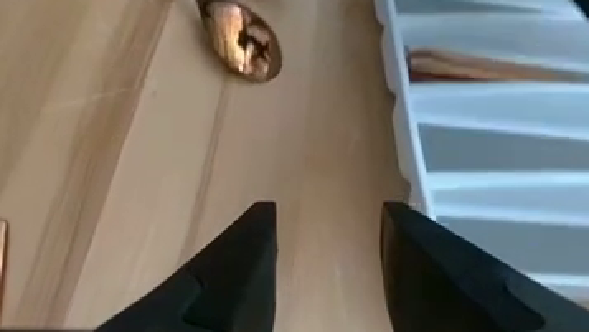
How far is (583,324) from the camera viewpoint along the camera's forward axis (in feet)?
0.21

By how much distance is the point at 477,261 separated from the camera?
0.08m

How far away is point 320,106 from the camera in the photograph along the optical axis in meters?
0.31

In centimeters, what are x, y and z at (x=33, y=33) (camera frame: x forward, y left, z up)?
(29.9, 15.1, 7.6)

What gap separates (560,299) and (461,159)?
0.23 m

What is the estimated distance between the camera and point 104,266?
238 millimetres

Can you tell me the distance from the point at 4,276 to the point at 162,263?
6.6cm

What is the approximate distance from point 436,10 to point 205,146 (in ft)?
0.61

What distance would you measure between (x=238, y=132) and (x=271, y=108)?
2.7 cm

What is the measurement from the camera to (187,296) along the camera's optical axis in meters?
0.07

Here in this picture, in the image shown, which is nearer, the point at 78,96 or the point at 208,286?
the point at 208,286

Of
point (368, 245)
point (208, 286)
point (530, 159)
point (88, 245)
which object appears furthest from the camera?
point (530, 159)

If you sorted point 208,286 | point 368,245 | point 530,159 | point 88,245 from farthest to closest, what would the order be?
point 530,159, point 368,245, point 88,245, point 208,286

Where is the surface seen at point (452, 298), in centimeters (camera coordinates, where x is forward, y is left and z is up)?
(7.3, -2.1, -1.7)

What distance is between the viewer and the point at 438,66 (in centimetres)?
32.5

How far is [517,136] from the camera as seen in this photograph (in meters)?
0.31

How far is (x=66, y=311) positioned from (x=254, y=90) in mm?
153

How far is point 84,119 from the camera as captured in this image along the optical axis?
0.905ft

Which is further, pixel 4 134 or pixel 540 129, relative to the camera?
pixel 540 129

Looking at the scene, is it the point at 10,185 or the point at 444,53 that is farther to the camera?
the point at 444,53

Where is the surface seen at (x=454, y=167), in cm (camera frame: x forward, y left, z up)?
(28.9, -8.5, 0.0)

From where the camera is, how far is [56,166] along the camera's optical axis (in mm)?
259

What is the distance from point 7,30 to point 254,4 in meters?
0.15
